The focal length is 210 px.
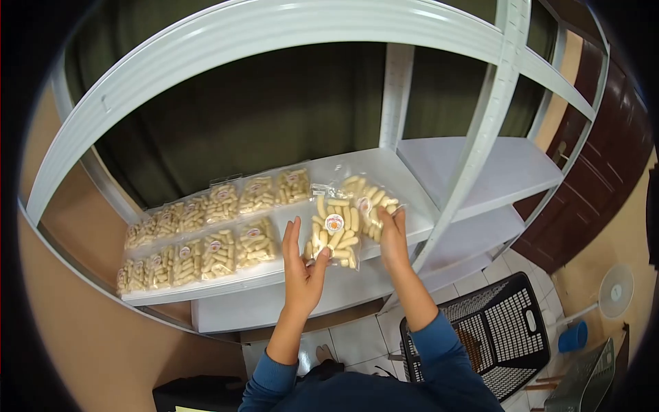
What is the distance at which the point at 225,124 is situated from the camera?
0.401 meters

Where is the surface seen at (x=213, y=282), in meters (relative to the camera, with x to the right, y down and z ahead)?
(-0.252, 0.129, 0.347)

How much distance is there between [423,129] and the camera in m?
0.590

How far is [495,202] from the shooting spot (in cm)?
50.0

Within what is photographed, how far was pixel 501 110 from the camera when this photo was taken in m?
0.216

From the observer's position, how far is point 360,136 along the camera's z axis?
0.551 meters

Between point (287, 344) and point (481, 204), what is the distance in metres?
0.570

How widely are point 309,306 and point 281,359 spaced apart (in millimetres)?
98

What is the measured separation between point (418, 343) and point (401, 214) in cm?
22.7

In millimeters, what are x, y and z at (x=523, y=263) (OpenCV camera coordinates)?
(1812, 461, 1469)

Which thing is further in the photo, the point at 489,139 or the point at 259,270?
the point at 259,270

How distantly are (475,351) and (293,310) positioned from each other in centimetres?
92.2

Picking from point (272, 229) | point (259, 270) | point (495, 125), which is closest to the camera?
point (495, 125)

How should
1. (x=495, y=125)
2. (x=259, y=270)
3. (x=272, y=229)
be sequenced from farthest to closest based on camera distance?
(x=272, y=229) → (x=259, y=270) → (x=495, y=125)

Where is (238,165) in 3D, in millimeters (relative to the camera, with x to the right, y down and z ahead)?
(-270, -135, 500)

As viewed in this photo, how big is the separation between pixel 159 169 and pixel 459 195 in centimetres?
72.9

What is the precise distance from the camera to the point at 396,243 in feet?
1.001

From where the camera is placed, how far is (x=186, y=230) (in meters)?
0.411

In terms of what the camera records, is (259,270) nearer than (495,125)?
No

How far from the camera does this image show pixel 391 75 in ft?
1.389

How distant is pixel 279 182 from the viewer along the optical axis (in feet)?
1.656

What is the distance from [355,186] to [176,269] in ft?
1.334
